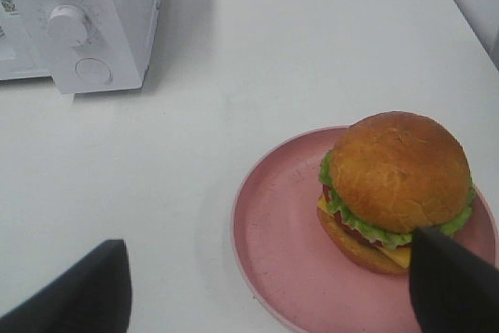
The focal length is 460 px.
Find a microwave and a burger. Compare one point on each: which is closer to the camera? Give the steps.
Microwave: at (62, 8), depth: about 44.0 cm
Burger: at (395, 176), depth: about 32.1 cm
Comparison: 32.1 < 44.0
Answer: burger
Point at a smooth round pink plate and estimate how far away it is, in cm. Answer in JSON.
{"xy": [351, 309], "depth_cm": 35.3}
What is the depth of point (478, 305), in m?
0.088
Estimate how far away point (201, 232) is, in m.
0.414
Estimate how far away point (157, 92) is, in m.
0.546
